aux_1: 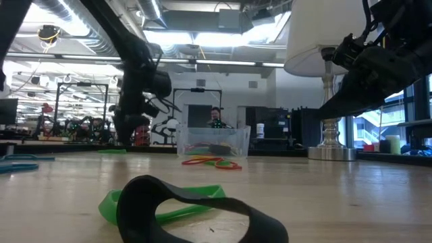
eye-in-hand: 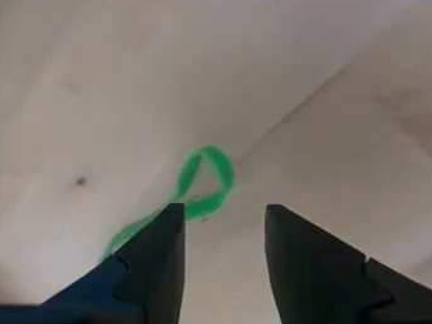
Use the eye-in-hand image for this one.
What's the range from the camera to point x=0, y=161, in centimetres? 14.3
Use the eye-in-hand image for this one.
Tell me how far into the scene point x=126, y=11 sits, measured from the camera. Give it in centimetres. 11.5
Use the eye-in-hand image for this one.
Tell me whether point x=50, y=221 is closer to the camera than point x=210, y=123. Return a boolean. False
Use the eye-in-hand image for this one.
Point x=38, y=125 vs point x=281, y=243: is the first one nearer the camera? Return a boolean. False
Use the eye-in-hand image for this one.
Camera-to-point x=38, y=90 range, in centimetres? 12.9
